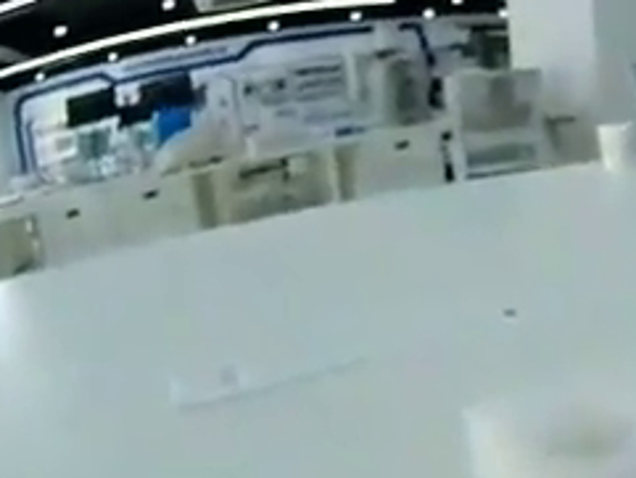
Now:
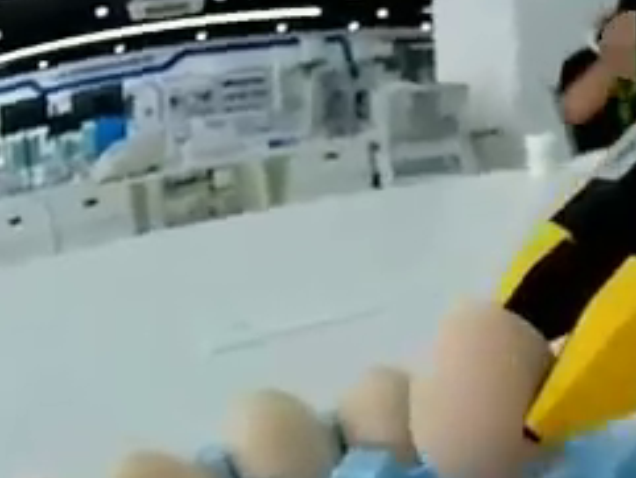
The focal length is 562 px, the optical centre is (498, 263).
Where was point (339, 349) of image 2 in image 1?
[331, 418]
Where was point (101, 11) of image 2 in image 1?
[168, 4]
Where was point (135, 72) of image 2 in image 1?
[207, 63]
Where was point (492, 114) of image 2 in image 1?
[567, 100]
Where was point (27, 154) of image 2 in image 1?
[97, 145]
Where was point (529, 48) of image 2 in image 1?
[605, 33]
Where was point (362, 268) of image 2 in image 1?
[392, 290]
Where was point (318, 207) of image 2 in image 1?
[365, 207]
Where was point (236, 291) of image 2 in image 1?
[241, 318]
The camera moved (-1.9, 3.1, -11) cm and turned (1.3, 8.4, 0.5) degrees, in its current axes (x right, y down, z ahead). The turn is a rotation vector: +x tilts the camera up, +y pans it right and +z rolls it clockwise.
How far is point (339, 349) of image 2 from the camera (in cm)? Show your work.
In image 1: (331, 418)
Lens distortion: too large to triangulate
Depth ≈ 37.7 cm
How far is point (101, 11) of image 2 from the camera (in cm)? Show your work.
In image 1: (168, 4)
Lens distortion: too large to triangulate
Depth ≈ 449.2 cm
